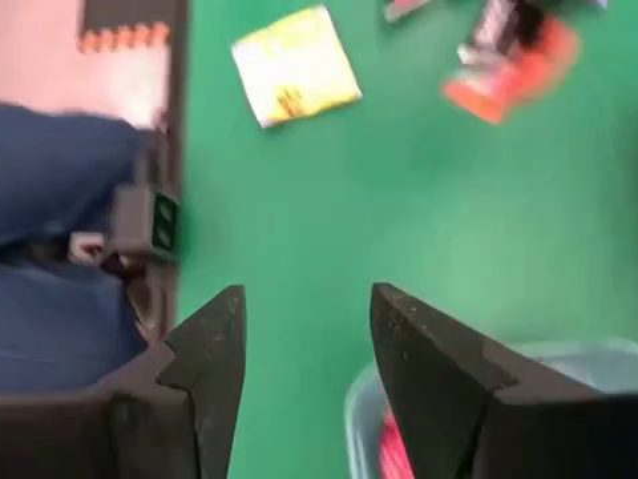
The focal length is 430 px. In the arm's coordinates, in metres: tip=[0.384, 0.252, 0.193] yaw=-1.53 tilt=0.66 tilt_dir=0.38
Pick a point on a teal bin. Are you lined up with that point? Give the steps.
Teal bin: at (614, 365)
Going straight down, the gripper lands at: (352, 337)
Error right in the image ≈ 0.132 m
Error up in the image ≈ -0.015 m
Image right, in the arm's axes = (cos(yaw), sin(yaw)) = (cos(-1.53), sin(-1.53)) = (0.041, -0.999)
Image up, in the arm's axes = (-sin(yaw), cos(yaw)) = (0.999, 0.041)
Move = error right × image right + error up × image up = 0.132 × (0.041, -0.999) + (-0.015) × (0.999, 0.041) = (-0.010, -0.132) m
New position = tip + move = (0.384, 0.252) + (-0.010, -0.132) = (0.374, 0.120) m
Distance to move = √((-0.010)² + (-0.132)²) = 0.132 m
Lined up (within 0.02 m)? 0.132 ≥ 0.02, so no
